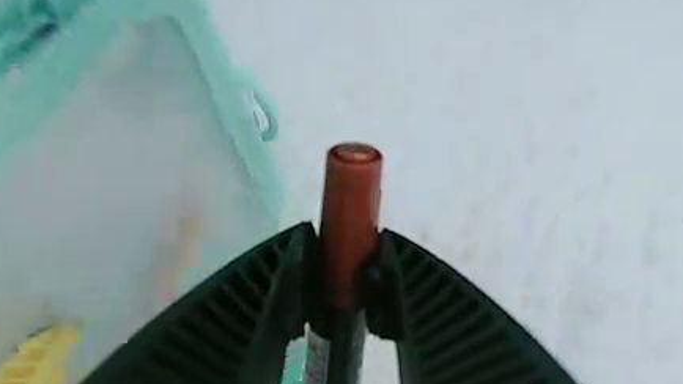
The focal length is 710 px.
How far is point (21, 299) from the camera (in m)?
0.298
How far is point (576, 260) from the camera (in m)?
0.302
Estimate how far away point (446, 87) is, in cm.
33.7
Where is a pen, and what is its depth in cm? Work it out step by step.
Location: (350, 213)
Edges: (309, 328), (364, 335)
Apparent size = √((364 − 309)² + (335 − 328)²) = 55 px
Actual size ≈ 1.1 cm
Depth = focal length × actual size / apparent size = 710 × 1.1 / 55 = 14.2 cm
